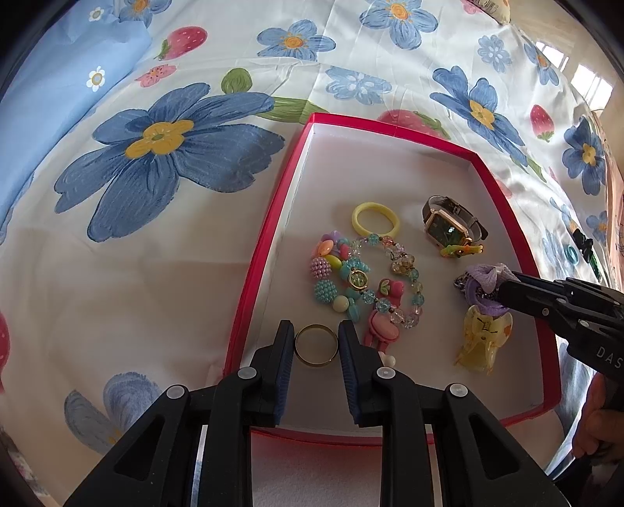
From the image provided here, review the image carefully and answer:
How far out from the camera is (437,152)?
244 millimetres

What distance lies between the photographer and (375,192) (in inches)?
7.90

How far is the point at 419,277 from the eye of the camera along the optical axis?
0.156 meters

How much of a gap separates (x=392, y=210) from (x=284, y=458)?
0.619 feet

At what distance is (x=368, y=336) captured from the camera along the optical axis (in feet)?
0.420

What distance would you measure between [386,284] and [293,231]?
0.243 ft

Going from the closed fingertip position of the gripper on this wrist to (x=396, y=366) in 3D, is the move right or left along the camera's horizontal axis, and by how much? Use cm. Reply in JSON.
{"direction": "right", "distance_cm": 4.5}

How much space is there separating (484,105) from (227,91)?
560 millimetres

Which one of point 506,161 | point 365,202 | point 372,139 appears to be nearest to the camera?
point 365,202

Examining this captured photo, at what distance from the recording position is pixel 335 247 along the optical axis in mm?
153

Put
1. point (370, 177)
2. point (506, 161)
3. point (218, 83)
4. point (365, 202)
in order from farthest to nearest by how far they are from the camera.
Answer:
point (506, 161) > point (218, 83) > point (370, 177) > point (365, 202)

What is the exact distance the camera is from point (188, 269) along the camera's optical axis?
0.454ft

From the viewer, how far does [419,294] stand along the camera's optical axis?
147 mm

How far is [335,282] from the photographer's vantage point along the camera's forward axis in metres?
0.141

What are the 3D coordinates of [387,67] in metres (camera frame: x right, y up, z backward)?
(0.142, 0.398, -0.341)

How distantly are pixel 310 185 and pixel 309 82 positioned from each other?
0.789 feet

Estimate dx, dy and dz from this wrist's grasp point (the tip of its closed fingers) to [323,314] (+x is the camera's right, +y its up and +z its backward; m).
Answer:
(0.004, 0.008, -0.006)

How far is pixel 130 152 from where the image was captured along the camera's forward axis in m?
0.183

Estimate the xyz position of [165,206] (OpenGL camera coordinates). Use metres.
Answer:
(-0.118, 0.048, -0.158)

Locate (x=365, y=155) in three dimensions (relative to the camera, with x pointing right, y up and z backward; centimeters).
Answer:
(5.2, 11.8, -23.0)

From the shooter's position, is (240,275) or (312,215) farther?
(312,215)

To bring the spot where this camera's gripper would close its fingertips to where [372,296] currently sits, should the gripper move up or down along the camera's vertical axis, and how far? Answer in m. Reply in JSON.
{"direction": "up", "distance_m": 0.018}

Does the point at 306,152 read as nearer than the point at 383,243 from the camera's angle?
No

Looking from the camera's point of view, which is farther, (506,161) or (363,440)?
(506,161)

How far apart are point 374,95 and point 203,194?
327 millimetres

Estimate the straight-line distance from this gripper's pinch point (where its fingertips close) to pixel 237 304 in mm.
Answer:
48

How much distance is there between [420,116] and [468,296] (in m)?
0.311
